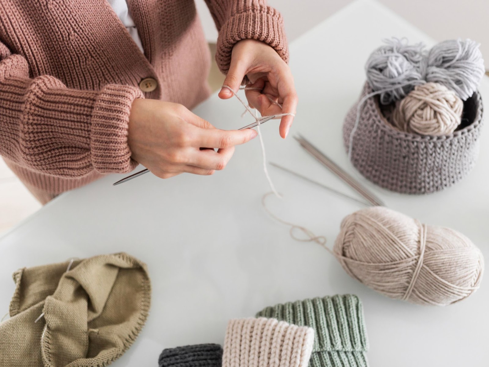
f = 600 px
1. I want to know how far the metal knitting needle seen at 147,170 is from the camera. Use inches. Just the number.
23.7
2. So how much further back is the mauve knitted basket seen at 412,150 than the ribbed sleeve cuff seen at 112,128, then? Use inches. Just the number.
4.8
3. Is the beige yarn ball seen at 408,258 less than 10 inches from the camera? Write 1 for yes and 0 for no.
0
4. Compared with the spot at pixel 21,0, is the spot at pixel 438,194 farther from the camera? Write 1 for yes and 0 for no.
1
